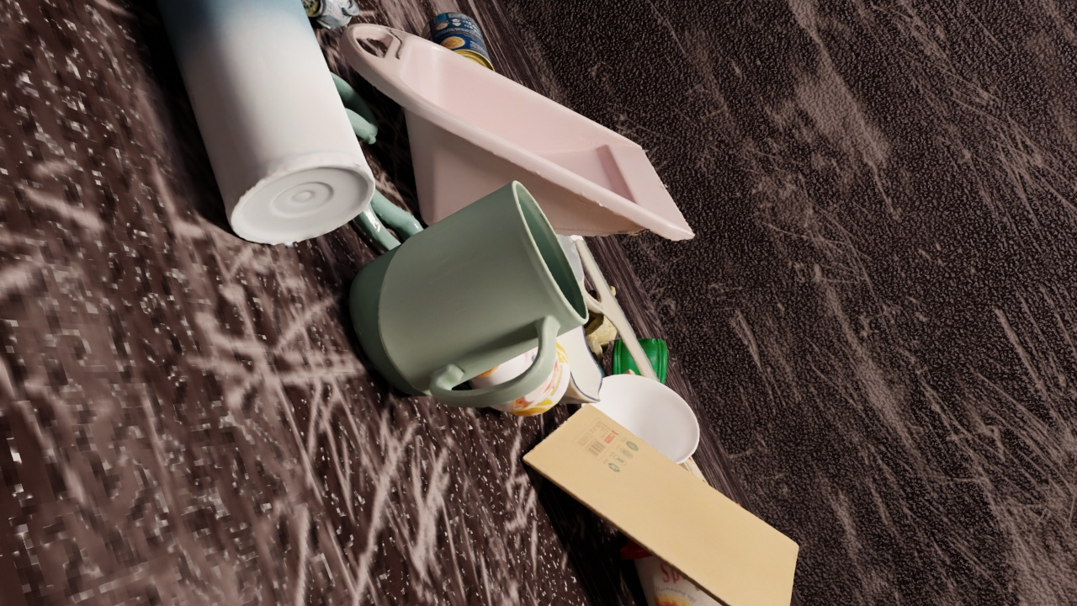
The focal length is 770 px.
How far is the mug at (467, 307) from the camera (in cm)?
40.3
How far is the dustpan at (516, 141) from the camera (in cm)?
62.5
